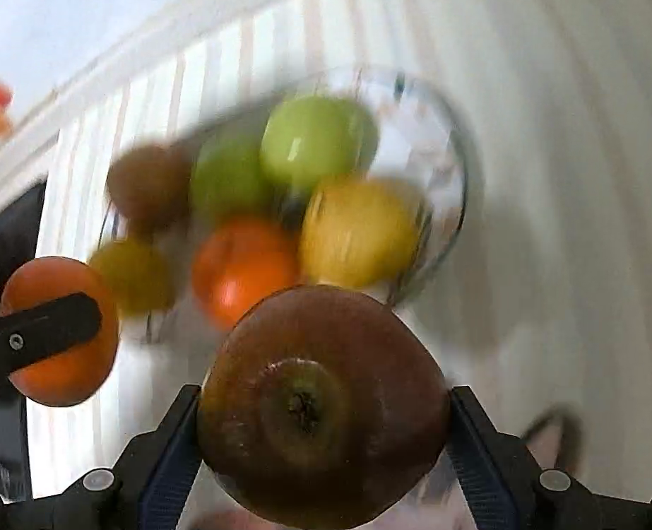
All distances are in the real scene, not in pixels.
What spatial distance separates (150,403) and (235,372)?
246 mm

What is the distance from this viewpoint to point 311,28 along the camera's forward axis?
0.313 metres

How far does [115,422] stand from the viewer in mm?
307

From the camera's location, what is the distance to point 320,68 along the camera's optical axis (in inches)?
11.75

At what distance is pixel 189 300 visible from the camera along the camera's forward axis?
0.286 m

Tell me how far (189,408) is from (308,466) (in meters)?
0.033

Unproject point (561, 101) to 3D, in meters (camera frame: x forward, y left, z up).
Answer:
(0.216, -0.137, 0.096)

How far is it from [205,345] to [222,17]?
293 millimetres

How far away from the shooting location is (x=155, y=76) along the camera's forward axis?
1.292 feet

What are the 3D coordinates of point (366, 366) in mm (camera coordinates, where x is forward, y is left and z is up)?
(84, -8, -20)

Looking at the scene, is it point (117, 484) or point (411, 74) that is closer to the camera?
point (117, 484)

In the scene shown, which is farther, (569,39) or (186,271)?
(186,271)

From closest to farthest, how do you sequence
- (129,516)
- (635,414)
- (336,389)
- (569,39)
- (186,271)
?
(129,516), (336,389), (635,414), (569,39), (186,271)

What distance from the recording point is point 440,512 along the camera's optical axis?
194 mm

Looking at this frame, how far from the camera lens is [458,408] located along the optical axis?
3.80 inches

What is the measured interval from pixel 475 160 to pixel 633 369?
0.141 m

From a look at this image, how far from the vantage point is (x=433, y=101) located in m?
0.220

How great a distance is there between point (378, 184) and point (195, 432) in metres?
0.138

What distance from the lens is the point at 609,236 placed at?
0.190 m

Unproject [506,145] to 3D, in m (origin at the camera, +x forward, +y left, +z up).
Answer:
(0.225, -0.101, 0.068)

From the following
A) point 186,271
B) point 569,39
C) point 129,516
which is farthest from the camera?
point 186,271

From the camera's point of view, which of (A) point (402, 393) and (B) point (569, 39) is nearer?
(A) point (402, 393)

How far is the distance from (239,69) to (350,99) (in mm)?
135
